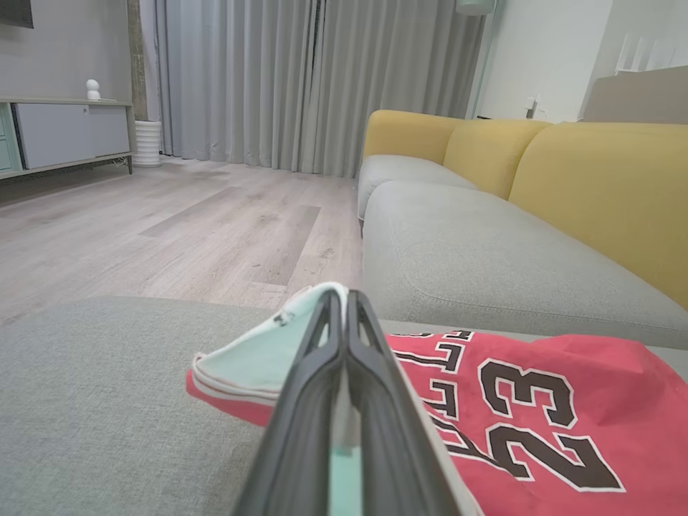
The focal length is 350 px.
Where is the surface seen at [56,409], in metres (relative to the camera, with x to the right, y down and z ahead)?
(-0.197, 0.104, 0.226)

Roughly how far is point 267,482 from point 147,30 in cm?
414.8

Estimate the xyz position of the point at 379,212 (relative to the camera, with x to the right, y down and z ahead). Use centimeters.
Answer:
(11.3, -14.6, 113.3)

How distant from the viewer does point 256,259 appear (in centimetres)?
141.9

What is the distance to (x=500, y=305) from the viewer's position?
21.74 inches

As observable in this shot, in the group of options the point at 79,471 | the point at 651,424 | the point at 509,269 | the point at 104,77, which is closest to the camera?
the point at 79,471

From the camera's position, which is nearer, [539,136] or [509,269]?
[509,269]

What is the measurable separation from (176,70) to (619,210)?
147.85 inches

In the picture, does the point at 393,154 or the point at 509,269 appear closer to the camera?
the point at 509,269

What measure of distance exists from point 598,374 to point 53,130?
2.489 metres

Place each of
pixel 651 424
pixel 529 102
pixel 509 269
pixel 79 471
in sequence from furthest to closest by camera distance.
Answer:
pixel 529 102 → pixel 509 269 → pixel 651 424 → pixel 79 471

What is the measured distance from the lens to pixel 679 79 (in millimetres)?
1106

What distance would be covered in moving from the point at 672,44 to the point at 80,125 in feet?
9.857

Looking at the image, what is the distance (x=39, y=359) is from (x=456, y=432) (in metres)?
0.330

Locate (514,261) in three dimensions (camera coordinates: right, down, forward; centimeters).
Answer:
(32.2, 0.7, 65.9)

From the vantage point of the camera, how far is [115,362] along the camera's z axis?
0.278m

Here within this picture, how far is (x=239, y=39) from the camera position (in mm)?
3242

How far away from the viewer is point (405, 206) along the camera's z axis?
3.425ft

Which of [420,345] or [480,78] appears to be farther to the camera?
[480,78]

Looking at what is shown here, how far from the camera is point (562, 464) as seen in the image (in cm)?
21.5

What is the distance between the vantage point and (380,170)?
1934 millimetres

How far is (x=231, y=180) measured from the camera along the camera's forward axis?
109.45 inches

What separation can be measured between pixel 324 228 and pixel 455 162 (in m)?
1.065
